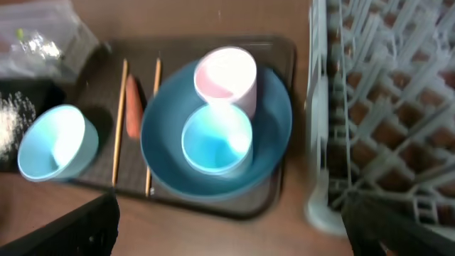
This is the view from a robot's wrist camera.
**Would shoving the bowl near (59,144) leftward bring it closer to the middle of the picture?**
No

**Where should a robot be, left or right of the bowl near (59,144), to push it away from the side edge of the picture it's nearest?**
Left

